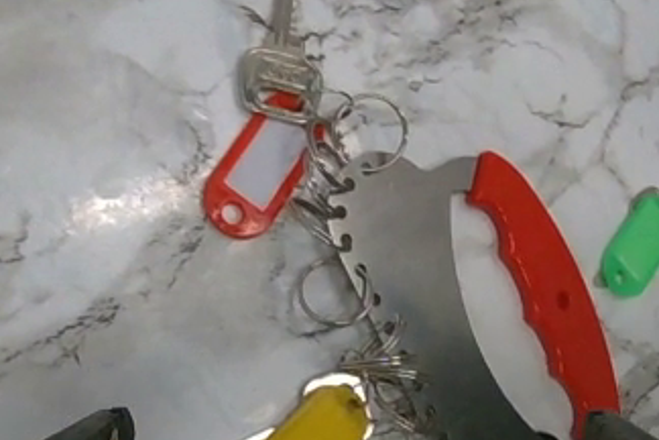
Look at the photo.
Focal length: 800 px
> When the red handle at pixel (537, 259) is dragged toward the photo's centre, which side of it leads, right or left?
left
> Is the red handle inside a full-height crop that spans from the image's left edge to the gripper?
no
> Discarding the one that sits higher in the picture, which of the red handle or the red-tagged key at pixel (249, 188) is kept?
the red handle
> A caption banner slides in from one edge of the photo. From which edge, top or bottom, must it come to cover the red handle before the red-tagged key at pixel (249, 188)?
bottom
